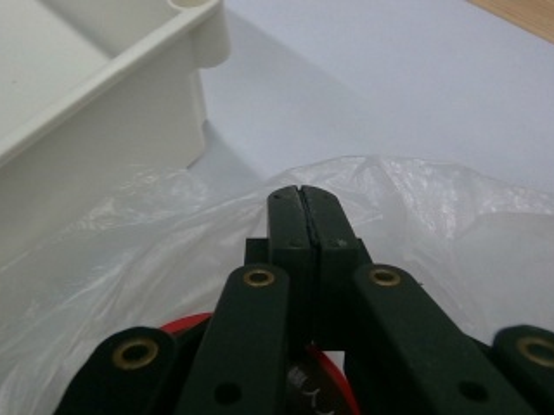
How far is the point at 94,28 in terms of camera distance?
0.224 metres

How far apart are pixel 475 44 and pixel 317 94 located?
0.098 metres

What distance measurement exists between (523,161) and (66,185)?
7.75 inches

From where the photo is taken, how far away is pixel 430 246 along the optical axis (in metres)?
0.161

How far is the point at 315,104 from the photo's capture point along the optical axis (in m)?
0.200

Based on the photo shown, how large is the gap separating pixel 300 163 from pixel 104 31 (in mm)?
141

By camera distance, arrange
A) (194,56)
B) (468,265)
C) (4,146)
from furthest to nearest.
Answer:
(468,265)
(194,56)
(4,146)

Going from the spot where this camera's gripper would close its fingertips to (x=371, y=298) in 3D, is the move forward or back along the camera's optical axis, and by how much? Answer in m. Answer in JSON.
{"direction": "back", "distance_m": 0.046}

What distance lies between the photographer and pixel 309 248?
7.8 centimetres

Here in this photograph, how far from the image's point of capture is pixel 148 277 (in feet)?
0.534

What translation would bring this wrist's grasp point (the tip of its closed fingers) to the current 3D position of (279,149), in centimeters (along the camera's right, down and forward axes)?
(-0.8, -3.5, 7.6)

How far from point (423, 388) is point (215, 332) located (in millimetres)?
30

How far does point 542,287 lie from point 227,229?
0.435ft

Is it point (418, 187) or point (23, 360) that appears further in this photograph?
point (418, 187)

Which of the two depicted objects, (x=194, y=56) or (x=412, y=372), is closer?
(x=412, y=372)

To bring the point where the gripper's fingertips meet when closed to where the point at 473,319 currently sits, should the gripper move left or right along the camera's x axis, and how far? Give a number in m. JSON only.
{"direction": "right", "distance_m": 0.065}

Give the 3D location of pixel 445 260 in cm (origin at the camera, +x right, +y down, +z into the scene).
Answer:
(7.1, 2.2, 15.7)

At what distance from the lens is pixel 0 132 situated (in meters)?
0.204

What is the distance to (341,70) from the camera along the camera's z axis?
21.0cm

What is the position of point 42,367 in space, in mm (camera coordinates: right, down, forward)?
(-86, 58, 137)

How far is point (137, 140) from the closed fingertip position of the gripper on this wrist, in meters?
0.075

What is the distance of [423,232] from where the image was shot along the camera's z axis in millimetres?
163

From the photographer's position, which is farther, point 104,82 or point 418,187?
point 418,187

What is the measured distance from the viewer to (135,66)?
113mm

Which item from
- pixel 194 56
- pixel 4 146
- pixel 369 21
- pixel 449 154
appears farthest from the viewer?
pixel 369 21

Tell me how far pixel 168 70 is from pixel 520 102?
176 mm

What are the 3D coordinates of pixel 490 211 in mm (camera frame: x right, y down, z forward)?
(96, 2, 169)
